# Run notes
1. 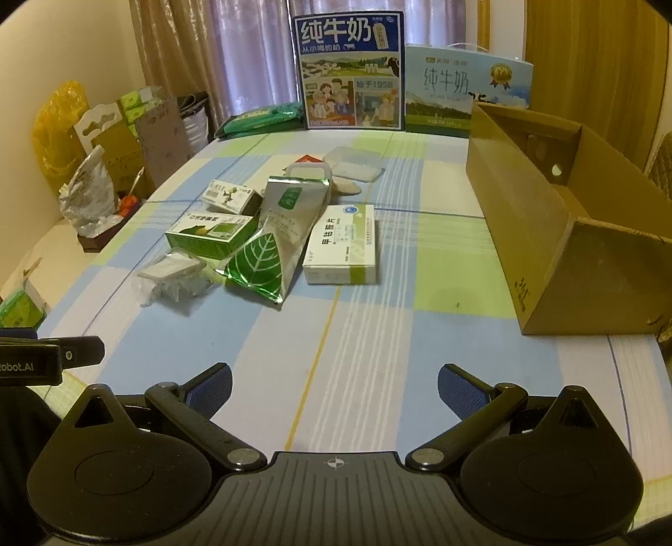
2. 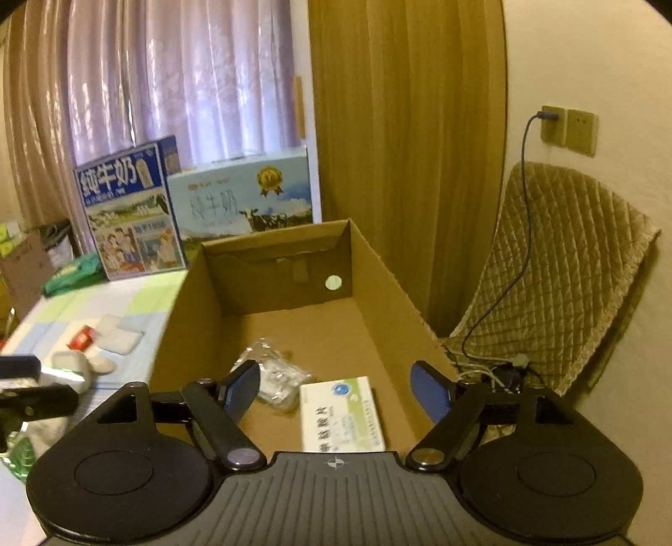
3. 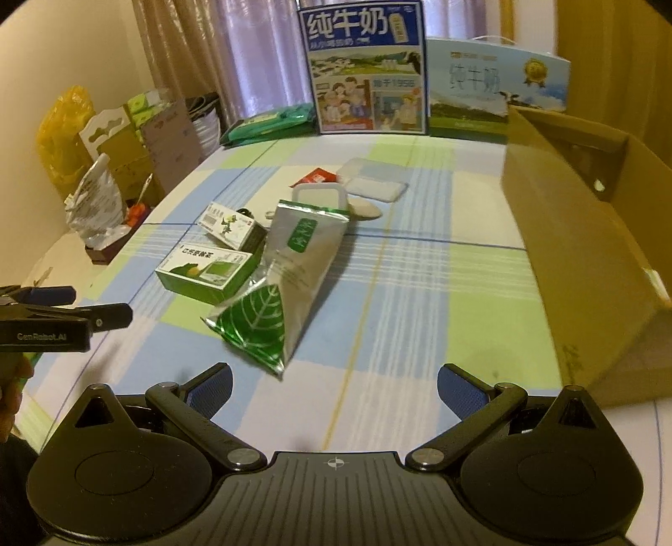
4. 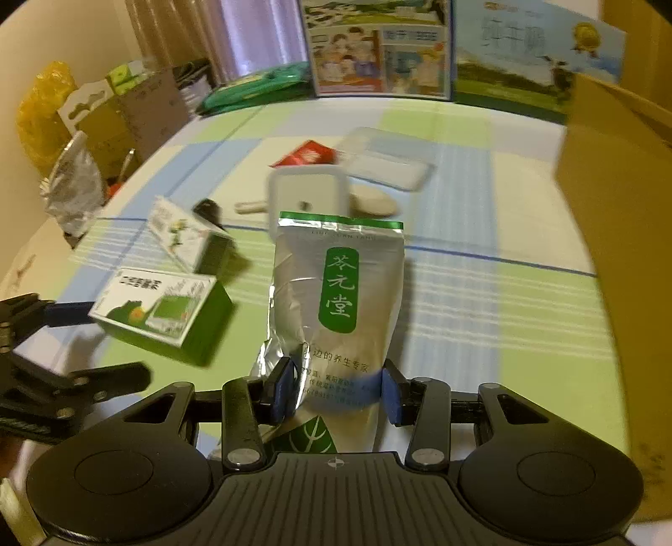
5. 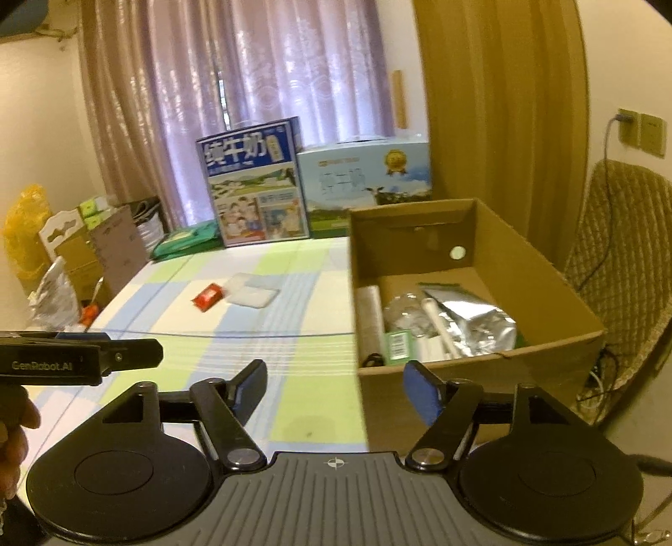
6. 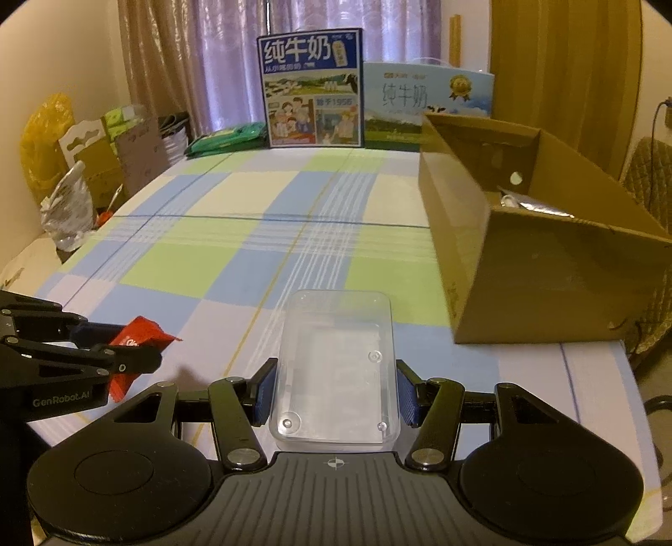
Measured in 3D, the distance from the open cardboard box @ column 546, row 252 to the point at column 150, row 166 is 153.0 cm.
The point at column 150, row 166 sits 120.3 cm from the camera.
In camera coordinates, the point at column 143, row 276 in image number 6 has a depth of 35.2 cm.
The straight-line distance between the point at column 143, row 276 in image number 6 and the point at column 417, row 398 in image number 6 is 37.7 cm.
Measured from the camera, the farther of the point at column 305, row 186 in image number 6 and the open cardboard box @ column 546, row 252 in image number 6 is the point at column 305, row 186 in image number 6.
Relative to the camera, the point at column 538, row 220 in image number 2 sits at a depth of 56.4 cm.
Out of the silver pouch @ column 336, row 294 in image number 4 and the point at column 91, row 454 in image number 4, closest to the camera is the point at column 91, row 454 in image number 4.
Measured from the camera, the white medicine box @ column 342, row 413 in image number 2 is 28.8 cm away.
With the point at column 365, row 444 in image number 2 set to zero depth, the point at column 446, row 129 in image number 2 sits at 40.0 cm.
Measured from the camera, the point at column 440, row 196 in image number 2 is 75.2 cm away.
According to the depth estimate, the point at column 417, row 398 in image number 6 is 9.5 cm from the camera.
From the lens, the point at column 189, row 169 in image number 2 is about 54.7 cm away.
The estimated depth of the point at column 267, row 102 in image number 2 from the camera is 122.7 cm.
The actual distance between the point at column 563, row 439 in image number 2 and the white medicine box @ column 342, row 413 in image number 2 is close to 25.4 cm.
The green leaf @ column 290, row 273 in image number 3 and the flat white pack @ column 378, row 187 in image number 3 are 22.5 cm apart.
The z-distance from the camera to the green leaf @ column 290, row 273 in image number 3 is 27.3 cm.
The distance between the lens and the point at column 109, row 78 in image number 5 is 122.2 cm.
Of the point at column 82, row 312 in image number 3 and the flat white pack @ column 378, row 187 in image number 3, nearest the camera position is the point at column 82, row 312 in image number 3.
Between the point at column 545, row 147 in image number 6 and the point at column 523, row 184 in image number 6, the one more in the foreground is the point at column 545, row 147 in image number 6.
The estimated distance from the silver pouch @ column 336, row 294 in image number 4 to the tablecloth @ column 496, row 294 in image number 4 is 13.0 cm.
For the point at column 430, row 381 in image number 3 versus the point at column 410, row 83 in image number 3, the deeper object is the point at column 410, row 83 in image number 3.
